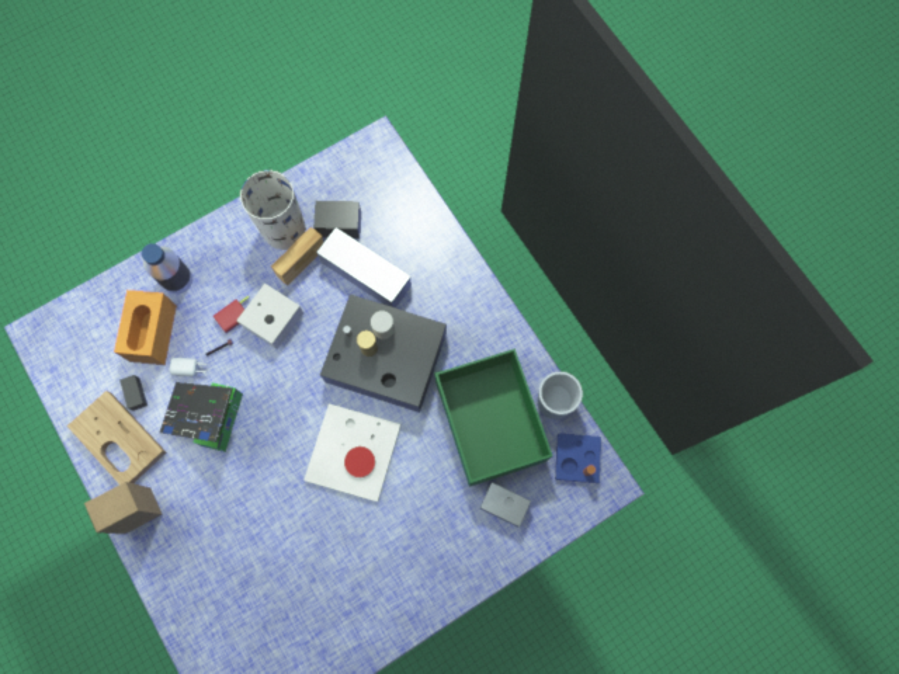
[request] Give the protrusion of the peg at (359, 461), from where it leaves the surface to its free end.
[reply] 0.6 centimeters.
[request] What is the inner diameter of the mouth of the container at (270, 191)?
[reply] 7.5 centimeters.
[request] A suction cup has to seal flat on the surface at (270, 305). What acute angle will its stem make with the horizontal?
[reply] 90 degrees.
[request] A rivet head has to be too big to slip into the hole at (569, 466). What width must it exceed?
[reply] 2.4 centimeters.
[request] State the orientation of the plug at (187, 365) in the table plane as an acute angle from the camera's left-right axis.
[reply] 3 degrees.
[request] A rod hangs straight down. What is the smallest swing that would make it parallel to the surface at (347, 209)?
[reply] 90 degrees.
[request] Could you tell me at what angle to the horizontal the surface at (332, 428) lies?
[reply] 0 degrees.
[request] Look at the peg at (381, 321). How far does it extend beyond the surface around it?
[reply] 3.9 centimeters.
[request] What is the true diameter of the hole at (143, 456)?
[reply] 1.7 centimeters.
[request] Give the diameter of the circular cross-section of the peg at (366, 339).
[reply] 2.5 centimeters.
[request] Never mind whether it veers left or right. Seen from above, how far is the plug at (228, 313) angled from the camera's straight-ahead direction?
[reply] 51 degrees.
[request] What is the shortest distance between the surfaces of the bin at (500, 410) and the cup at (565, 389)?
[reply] 1.0 centimeters.
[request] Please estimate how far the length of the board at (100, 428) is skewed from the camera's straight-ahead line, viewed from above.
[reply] 46 degrees.
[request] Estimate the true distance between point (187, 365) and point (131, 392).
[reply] 9.0 centimeters.
